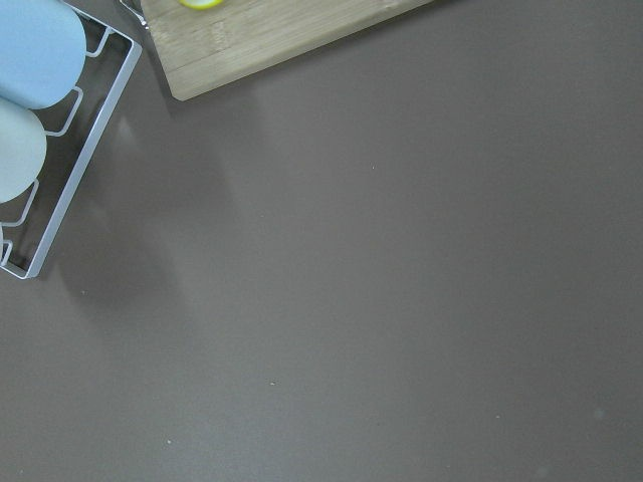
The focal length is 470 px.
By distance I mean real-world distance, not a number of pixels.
Q1. Please give distance of pixel (515, 121) from pixel (207, 32). Round it. Reply in plain English.
A1. Somewhere around 25cm.

Q2. For the log: distance between pixel (551, 302) and pixel (328, 16)? Round it. Reply in plain English.
A2. ~28cm

Q3. How far is pixel (328, 16) from me, looking through this camera? Round it. Reply in plain English.
A3. Roughly 36cm from the viewpoint.

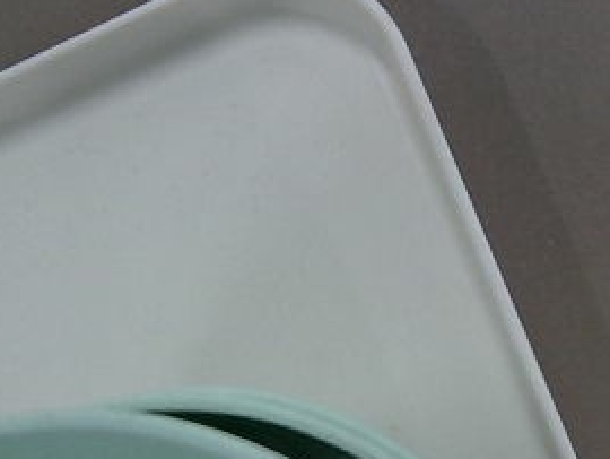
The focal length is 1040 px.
Q4. Please give distance of pixel (351, 263) from pixel (565, 175). Round it. Reply in plain English.
A4. Somewhere around 5cm.

Q5. For the log: distance between pixel (565, 362) and pixel (407, 276)? Round it. Reply in plain English.
A5. ~4cm

Q6. How far is pixel (170, 186) from me, looking through this camera? Round it. Reply in plain English.
A6. Roughly 26cm from the viewpoint.

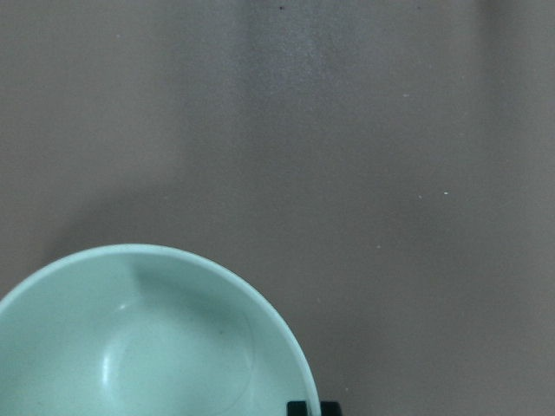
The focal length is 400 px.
Q7. Please give distance of pixel (131, 234) from pixel (17, 229). Round it. Reply in plain English.
A7. Somewhere around 6cm.

Q8. For the log: distance between pixel (179, 368) and pixel (427, 280)? Round it. Reply in plain English.
A8. ~13cm

Q9. How far is pixel (427, 280) from me, looking through this camera? Round it. Reply in plain English.
A9. Roughly 20cm from the viewpoint.

